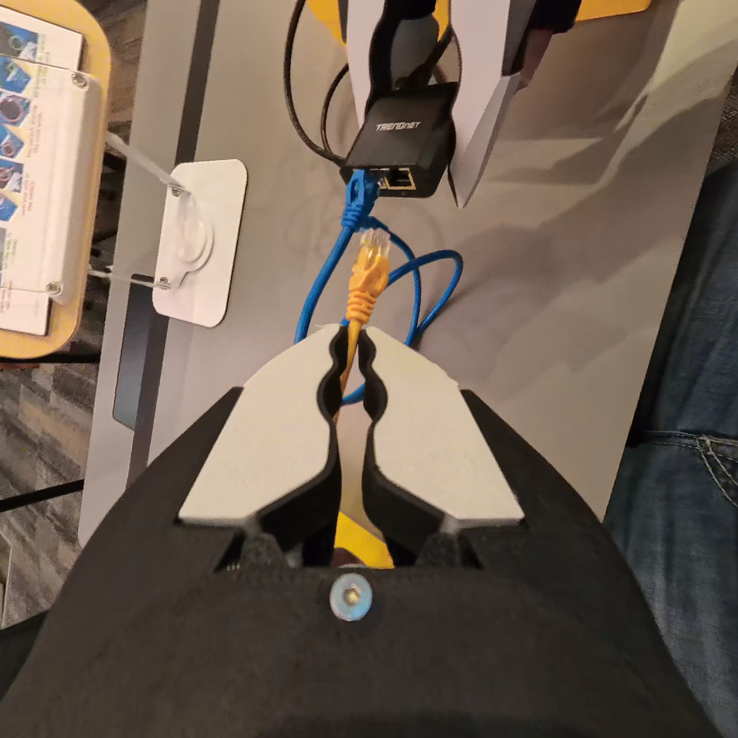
Question: Please tell me the depth of pixel (x=33, y=371) as seen from the camera. Give it in centimetres. Just the number.
Answer: 224.6

Question: closer one? pixel (x=60, y=119) / pixel (x=715, y=693)
Answer: pixel (x=715, y=693)

Question: Tell me the distance from the camera to pixel (x=319, y=253). Give it in centimetres. Just the number.
Answer: 39.1

